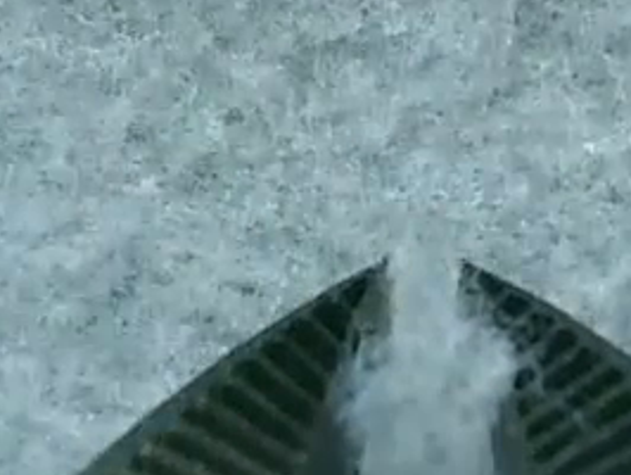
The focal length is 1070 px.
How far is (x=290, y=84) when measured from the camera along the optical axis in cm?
14.2

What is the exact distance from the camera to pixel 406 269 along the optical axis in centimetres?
13.8

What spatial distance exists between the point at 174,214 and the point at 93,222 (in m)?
0.011

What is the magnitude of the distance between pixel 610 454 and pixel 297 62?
68mm

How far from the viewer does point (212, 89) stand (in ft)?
0.475

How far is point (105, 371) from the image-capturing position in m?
0.149

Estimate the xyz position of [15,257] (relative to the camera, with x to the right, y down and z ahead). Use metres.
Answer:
(-0.040, 0.002, 0.153)

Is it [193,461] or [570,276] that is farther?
[570,276]

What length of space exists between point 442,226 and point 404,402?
0.023 metres

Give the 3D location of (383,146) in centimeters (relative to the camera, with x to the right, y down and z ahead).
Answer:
(0.9, -1.2, 13.8)

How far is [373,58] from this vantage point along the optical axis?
13.8 centimetres

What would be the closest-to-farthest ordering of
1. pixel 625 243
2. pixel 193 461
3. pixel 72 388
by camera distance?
pixel 193 461 → pixel 625 243 → pixel 72 388

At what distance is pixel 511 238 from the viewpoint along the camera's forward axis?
0.439ft

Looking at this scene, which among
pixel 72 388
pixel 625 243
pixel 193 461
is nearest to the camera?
pixel 193 461

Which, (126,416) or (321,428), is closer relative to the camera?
(321,428)

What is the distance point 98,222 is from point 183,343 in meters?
0.020

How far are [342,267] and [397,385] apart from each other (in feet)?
0.064

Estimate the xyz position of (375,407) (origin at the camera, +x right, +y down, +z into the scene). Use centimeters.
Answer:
(0.7, 1.9, 12.6)

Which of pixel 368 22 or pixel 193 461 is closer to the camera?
pixel 193 461

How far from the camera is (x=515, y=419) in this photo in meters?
0.108

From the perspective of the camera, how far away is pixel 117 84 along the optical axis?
0.149 meters

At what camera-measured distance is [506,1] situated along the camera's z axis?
133mm
